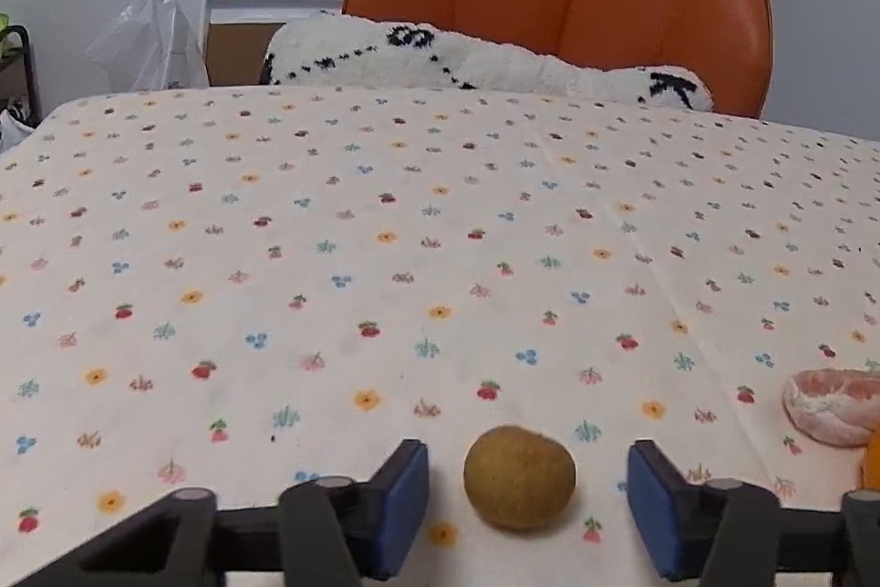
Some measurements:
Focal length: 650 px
**Edge to edge, how wide is the kiwi? A rough figure will do.**
About 3 centimeters, judging by the image.

